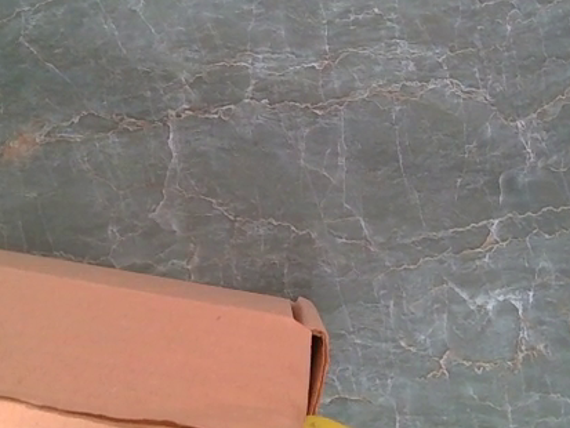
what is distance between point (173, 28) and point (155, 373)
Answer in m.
0.169
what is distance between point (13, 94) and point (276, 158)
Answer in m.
0.112
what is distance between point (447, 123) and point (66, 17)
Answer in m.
0.165
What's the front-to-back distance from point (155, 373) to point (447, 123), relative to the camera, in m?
0.123
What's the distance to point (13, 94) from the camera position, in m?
0.227
